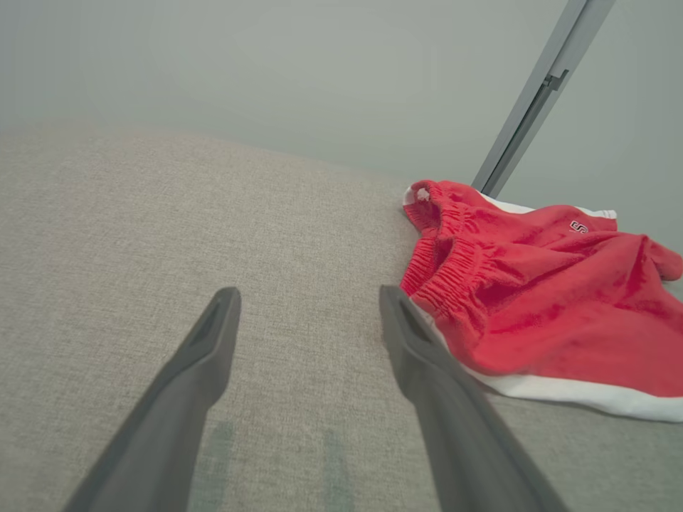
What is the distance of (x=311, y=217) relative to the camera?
281 millimetres

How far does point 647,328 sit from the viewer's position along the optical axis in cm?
23.5

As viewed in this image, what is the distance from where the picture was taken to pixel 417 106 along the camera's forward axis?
2.060 feet

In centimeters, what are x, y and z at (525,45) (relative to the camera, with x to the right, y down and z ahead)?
(29.5, -33.9, 58.5)

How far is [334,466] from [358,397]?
0.108 ft

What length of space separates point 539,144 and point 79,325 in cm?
76.8

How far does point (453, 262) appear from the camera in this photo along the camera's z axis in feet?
0.610

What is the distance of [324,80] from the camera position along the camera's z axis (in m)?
0.591

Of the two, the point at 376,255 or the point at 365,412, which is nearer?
the point at 365,412

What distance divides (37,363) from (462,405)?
174 millimetres

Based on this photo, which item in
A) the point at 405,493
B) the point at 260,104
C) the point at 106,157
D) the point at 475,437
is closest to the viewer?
the point at 475,437

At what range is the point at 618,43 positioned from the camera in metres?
0.590

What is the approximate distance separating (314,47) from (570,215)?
1.471ft

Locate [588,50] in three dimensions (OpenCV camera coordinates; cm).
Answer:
(40.4, -33.9, 59.8)

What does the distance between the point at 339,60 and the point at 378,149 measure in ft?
0.542

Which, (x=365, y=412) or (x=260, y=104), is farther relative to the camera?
(x=260, y=104)

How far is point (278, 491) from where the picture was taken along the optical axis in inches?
5.08

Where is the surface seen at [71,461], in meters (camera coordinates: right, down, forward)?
(-0.101, 0.077, 0.118)

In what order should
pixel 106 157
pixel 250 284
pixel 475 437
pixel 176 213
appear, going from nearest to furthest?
pixel 475 437 < pixel 250 284 < pixel 176 213 < pixel 106 157

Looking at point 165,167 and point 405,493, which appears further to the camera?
point 165,167

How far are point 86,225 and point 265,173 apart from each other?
0.527ft

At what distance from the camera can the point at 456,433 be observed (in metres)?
0.063

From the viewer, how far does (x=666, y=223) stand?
788 mm
